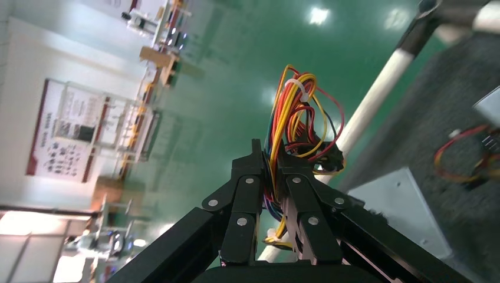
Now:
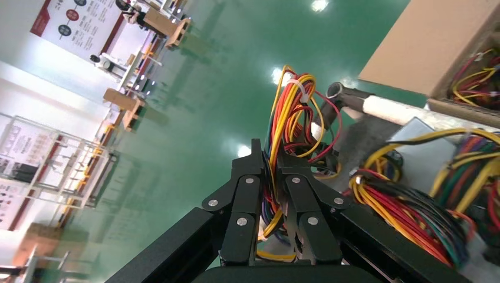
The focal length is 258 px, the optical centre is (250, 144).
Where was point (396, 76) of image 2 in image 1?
out of view
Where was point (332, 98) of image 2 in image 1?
[424, 17]
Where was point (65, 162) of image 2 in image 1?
[116, 121]
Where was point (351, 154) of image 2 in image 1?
[444, 87]
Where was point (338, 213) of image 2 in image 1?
on the gripper
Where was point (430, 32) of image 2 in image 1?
out of view
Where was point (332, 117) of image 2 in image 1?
[422, 41]
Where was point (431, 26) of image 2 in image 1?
out of view
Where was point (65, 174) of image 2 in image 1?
[118, 133]
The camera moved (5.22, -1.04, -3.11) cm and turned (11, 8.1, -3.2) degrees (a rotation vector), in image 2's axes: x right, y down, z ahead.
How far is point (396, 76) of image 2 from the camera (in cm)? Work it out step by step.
Same point in image 1: out of view, so can't triangulate
Estimated depth ≈ 38.1 cm
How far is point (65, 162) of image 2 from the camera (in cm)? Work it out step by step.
Same point in image 1: (116, 121)
Lens distortion: small
Corrected for the turn = (116, 121) rotated by (-11, -8.1, 3.2) degrees = (66, 162)
Disparity in x = 66 - 65 = 1 px, too small to triangulate
Estimated depth ≈ 529.6 cm
